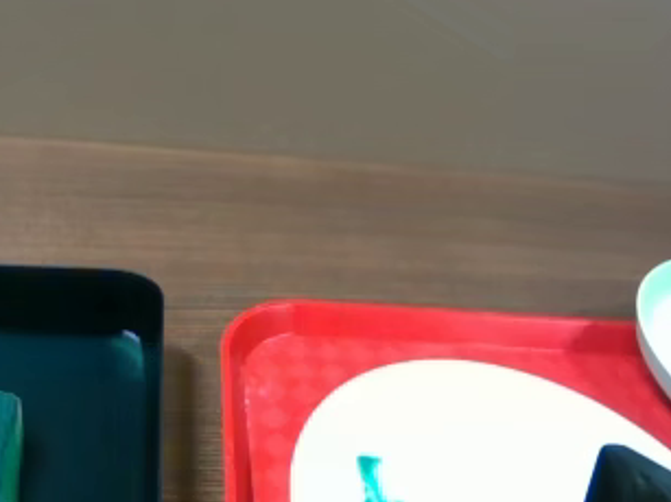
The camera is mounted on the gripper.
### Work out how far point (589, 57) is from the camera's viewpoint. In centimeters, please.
around 64.0 cm

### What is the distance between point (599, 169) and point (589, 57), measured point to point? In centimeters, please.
around 11.3 cm

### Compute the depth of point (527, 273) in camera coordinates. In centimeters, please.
around 51.5 cm

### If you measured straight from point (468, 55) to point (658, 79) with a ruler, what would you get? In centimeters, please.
around 17.9 cm

